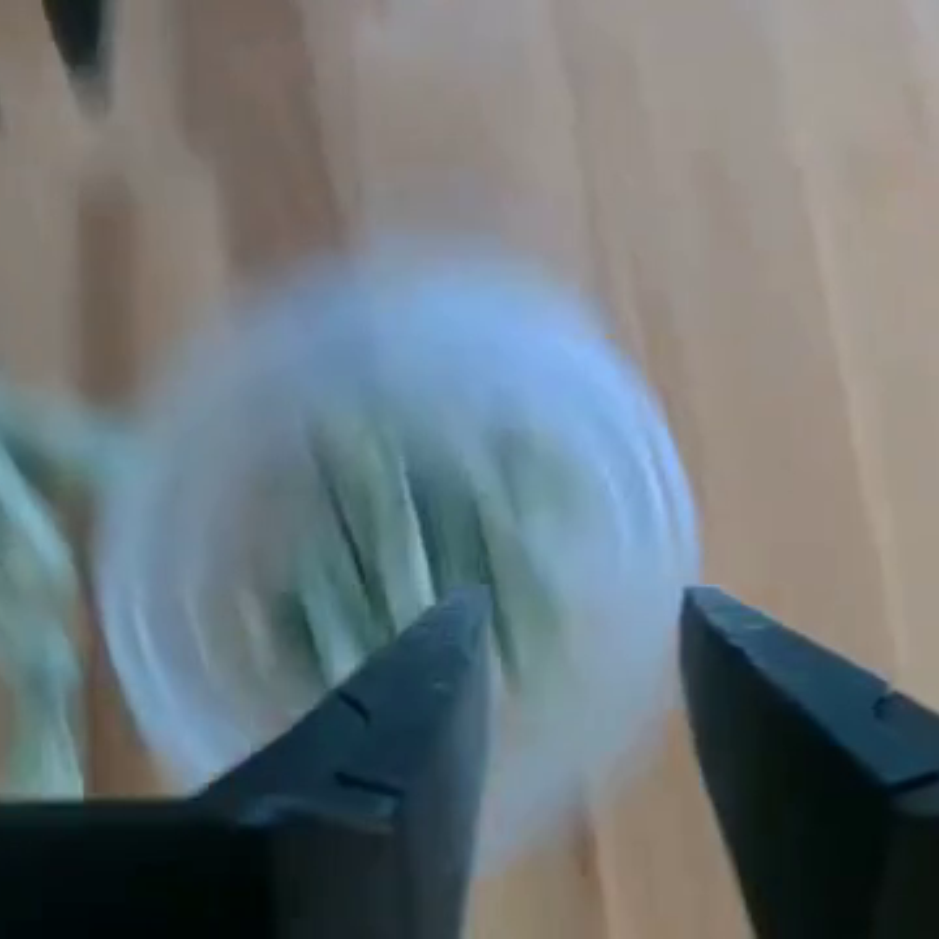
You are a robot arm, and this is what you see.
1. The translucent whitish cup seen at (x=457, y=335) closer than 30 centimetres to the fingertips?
Yes.
